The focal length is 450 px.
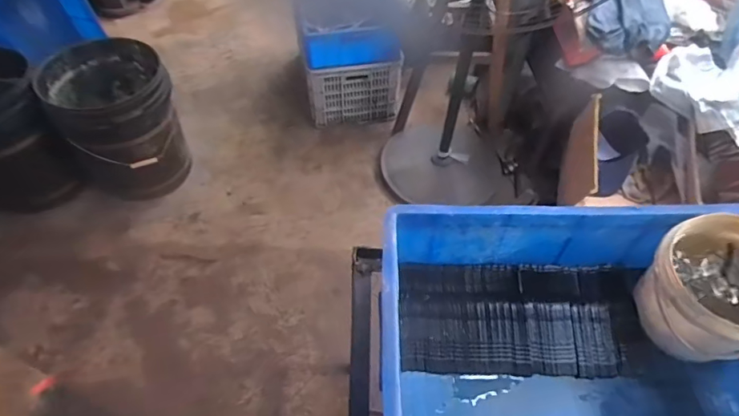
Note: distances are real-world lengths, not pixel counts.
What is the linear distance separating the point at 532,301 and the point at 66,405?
2.648 feet

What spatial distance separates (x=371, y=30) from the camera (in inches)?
68.85

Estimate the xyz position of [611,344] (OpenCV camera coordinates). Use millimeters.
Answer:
(336, 189, 630)

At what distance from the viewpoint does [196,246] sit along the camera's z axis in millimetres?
1499

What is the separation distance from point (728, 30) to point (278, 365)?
1.715 meters

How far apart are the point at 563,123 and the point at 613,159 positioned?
1.173 feet

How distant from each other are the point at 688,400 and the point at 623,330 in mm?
111

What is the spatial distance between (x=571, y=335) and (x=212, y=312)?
1027 mm

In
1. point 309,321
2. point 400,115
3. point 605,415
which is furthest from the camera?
point 400,115

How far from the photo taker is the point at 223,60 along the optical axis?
210.1cm

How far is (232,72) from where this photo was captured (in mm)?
2095

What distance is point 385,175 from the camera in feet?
5.546

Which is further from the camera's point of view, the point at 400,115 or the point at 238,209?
the point at 400,115

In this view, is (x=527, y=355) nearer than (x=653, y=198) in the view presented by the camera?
Yes

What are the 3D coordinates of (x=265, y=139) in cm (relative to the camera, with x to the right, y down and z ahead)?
(-40.7, -27.0, 177.7)

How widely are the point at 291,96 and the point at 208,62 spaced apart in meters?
0.415

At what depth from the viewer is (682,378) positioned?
61.8 cm

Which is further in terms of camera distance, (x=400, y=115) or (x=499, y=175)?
(x=400, y=115)

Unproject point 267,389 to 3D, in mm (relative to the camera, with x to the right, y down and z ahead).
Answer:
(-283, 504, 1253)

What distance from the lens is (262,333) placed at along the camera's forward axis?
1324 mm

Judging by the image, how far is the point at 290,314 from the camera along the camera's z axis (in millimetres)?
1374

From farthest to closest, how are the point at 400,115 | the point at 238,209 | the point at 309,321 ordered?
the point at 400,115
the point at 238,209
the point at 309,321

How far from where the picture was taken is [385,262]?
560 millimetres
